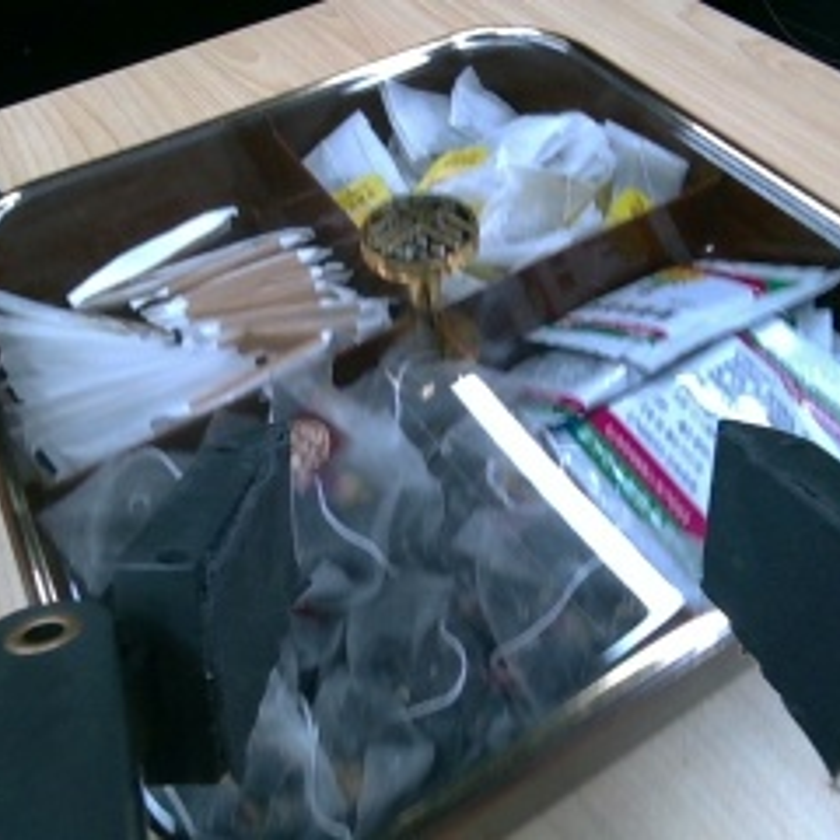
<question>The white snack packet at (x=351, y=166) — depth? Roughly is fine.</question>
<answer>299 mm</answer>
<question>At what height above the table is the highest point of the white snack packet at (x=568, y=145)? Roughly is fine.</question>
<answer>58 mm</answer>
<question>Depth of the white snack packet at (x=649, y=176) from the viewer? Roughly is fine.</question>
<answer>287 mm</answer>
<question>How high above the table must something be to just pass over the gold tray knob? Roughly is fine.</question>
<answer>86 mm</answer>
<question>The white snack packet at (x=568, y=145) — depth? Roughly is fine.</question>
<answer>285 mm</answer>
